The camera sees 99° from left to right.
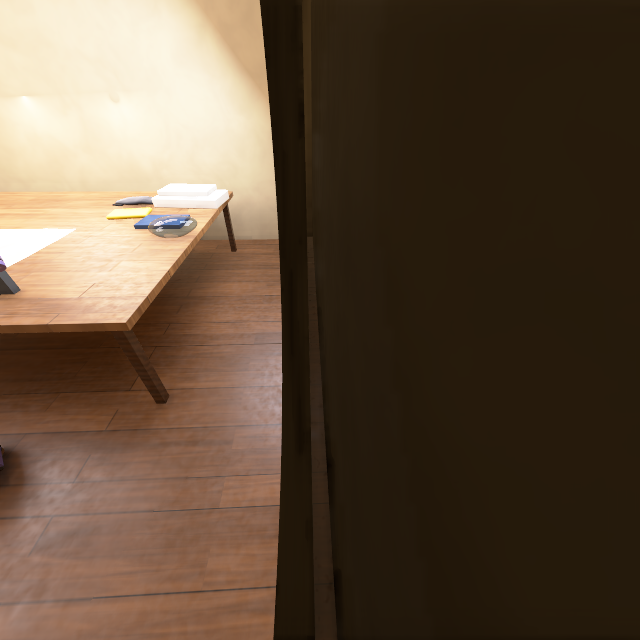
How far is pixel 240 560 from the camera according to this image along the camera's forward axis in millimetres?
1133

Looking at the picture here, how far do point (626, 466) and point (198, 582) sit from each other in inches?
60.71

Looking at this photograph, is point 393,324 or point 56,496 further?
point 56,496

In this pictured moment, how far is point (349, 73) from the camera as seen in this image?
460 millimetres

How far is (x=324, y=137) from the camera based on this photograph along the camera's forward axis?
1.086 metres

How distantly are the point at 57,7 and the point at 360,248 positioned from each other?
410.5 centimetres

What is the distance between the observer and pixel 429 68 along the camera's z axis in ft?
0.548

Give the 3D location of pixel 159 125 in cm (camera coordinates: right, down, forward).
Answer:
(-175.7, -213.0, 294.7)

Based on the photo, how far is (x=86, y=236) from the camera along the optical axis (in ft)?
6.696

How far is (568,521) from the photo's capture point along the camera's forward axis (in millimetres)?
82

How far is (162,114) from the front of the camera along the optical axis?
289.0 cm

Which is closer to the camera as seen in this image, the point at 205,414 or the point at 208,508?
the point at 208,508

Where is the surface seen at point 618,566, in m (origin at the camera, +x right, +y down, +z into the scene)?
(0.077, 0.063, 0.069)

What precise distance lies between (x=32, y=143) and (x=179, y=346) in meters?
3.142

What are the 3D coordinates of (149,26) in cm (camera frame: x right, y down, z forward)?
(-157.6, -271.3, 248.8)

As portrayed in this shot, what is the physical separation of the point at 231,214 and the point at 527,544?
397.5 cm

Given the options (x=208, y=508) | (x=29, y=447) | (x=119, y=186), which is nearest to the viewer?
(x=208, y=508)

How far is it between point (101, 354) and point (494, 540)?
2.601 metres

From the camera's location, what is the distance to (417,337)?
0.194 m

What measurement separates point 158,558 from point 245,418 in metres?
0.687

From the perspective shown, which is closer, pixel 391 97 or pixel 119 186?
pixel 391 97

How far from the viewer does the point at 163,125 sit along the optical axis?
9.675 ft

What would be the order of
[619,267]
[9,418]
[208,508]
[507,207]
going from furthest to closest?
1. [9,418]
2. [208,508]
3. [507,207]
4. [619,267]
